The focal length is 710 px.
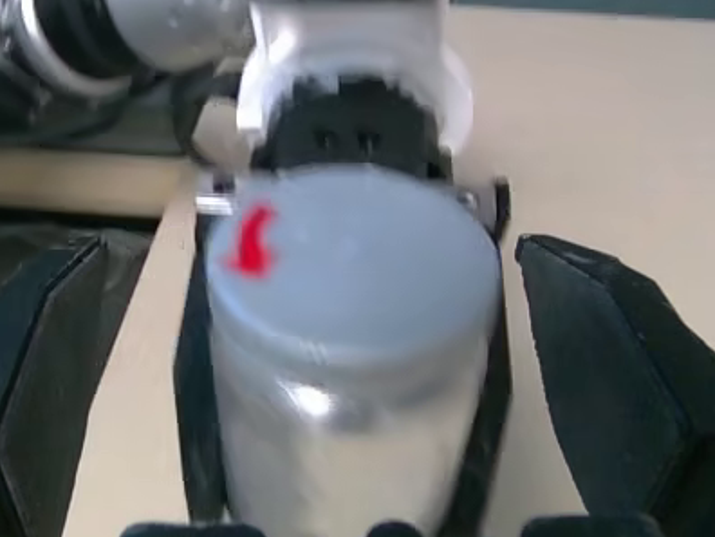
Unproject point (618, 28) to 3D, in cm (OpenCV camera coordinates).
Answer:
(24.9, -23.2, 70.5)

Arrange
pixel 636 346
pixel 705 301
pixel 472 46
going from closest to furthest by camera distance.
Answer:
pixel 636 346 → pixel 705 301 → pixel 472 46

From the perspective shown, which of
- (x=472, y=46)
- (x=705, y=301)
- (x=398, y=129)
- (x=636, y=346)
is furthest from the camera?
(x=472, y=46)

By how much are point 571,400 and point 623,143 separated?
0.488 meters

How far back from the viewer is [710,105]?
0.606m

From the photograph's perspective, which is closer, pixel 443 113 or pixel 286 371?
pixel 286 371

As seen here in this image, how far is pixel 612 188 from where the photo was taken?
0.515 meters

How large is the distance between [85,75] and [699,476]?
0.299 m

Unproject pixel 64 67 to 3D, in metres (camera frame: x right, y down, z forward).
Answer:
(-0.133, -0.091, 0.304)

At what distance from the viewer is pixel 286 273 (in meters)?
0.120

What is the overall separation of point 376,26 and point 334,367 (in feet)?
0.376

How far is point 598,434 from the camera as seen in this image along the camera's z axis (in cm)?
10.4

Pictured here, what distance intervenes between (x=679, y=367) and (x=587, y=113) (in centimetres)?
53.1

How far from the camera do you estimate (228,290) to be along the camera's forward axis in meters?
0.118

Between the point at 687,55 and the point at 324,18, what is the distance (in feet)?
1.901

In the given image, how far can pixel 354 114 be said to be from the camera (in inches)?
7.48

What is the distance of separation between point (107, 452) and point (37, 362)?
10.61 inches

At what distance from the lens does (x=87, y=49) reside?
0.295m

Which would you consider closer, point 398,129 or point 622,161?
point 398,129

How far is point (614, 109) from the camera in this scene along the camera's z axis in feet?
1.944

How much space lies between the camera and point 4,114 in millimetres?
316

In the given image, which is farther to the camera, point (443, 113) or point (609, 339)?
point (443, 113)

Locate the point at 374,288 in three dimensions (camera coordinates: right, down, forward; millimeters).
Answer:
(3, 3, 120)
